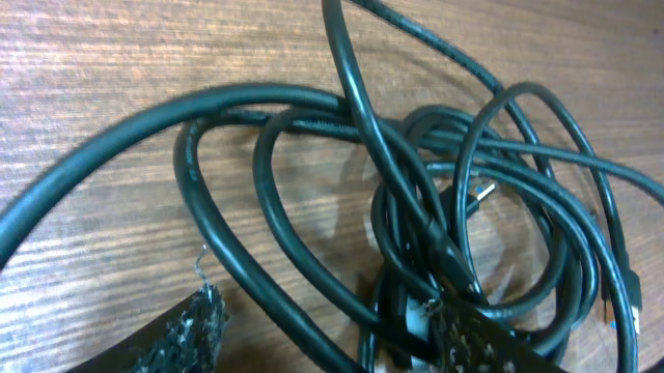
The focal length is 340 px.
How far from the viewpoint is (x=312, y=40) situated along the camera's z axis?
15.5 centimetres

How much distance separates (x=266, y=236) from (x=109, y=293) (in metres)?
0.05

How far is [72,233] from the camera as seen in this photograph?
94 mm

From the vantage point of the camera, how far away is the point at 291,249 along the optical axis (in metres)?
0.09

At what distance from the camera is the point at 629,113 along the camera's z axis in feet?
0.83

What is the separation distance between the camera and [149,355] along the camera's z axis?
6.1 cm

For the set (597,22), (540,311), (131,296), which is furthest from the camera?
(597,22)

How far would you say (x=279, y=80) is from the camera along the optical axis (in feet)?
0.46

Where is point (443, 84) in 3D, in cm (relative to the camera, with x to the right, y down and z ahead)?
(6.0, -5.5, 18.0)

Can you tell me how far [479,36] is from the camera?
8.30 inches

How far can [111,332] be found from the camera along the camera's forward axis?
0.294 ft

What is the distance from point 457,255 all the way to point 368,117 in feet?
0.17

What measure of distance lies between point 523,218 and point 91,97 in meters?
0.19

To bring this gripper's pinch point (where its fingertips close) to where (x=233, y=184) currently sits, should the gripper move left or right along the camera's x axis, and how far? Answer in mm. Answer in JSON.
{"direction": "left", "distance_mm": 33}

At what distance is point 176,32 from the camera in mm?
129

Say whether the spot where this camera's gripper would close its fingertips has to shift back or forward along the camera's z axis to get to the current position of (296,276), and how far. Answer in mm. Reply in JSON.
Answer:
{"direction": "forward", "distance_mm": 19}

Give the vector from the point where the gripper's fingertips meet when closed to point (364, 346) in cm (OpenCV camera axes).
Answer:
(1.2, 1.9, 1.6)

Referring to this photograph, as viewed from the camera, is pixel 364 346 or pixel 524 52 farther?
pixel 524 52

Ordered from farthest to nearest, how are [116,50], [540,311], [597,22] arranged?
[597,22], [540,311], [116,50]

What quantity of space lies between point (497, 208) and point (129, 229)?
154 millimetres

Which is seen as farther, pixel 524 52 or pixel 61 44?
pixel 524 52

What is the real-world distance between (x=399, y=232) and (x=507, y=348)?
0.05 metres

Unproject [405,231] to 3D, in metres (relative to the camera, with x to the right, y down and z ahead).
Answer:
(0.024, 0.015, 0.113)

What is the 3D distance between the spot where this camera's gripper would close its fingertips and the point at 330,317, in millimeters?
21

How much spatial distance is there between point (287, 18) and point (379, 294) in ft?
0.41

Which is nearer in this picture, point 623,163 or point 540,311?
point 540,311

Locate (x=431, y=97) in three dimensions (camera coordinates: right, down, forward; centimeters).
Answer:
(5.0, -4.6, 17.2)
